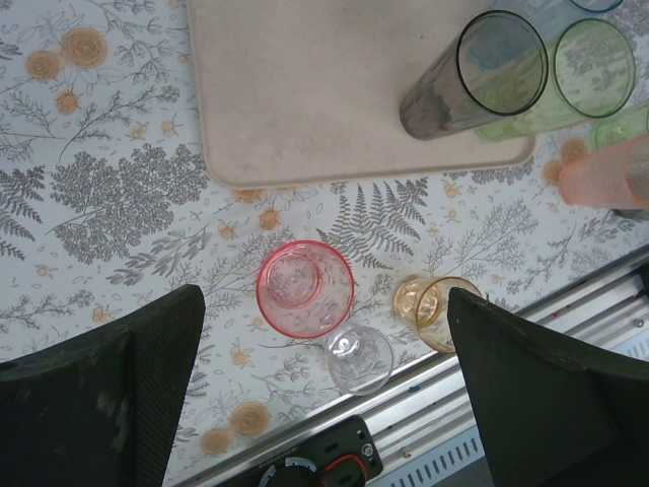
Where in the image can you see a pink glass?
(304,289)

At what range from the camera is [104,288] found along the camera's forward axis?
0.386 metres

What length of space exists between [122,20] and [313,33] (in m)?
0.191

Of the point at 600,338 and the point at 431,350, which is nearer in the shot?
the point at 431,350

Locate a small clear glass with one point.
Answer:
(358,358)

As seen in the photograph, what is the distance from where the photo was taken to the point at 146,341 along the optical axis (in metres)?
0.102

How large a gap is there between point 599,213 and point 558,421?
0.530 meters

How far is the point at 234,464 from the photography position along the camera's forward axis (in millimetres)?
414

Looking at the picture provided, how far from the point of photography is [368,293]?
44.1 centimetres

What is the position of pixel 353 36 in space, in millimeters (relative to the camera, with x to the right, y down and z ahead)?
(36, -227, 430)

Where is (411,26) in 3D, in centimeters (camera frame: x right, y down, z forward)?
(10.2, -24.5, 44.4)

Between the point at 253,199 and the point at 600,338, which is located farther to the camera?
the point at 600,338

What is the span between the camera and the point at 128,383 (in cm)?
9.3

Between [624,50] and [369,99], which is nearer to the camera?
[624,50]

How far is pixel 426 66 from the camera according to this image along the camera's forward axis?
448 millimetres

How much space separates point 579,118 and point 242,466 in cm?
46.3

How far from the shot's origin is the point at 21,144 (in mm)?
370

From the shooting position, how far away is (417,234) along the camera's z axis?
1.482ft

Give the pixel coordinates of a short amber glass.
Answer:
(431,312)

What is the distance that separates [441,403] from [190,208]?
1.173 ft
